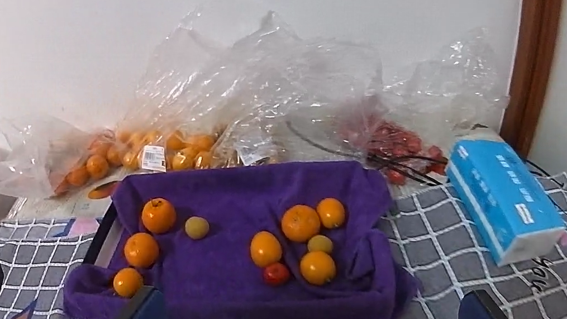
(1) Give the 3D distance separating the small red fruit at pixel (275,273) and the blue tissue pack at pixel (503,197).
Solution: About 25 cm
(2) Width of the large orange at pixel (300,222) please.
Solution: About 4 cm
